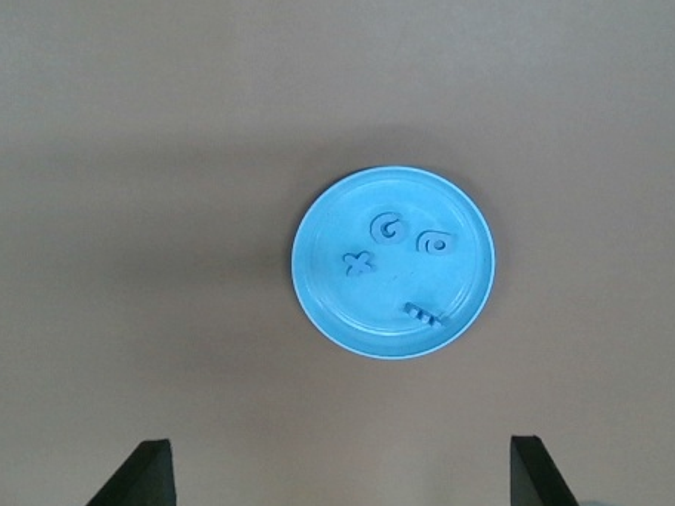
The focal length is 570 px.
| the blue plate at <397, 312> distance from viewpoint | 0.59 meters. |
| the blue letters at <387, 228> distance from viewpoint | 0.56 meters. |
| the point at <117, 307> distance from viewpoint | 0.61 meters. |
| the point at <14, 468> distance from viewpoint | 0.68 meters. |
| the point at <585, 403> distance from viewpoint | 0.61 meters. |
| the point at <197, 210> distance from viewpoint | 0.57 meters. |
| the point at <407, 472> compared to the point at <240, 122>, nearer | The point at <240, 122>. |
